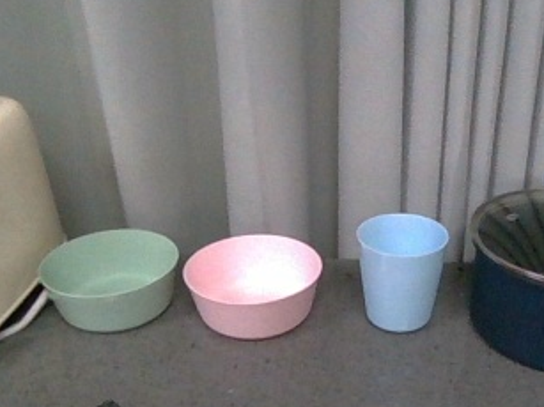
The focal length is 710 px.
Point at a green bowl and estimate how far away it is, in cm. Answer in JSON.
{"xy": [132, 261], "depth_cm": 66.1}
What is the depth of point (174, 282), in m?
0.66
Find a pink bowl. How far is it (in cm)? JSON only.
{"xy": [250, 284], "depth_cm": 64.3}
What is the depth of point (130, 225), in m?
0.69
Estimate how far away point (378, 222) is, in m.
0.61
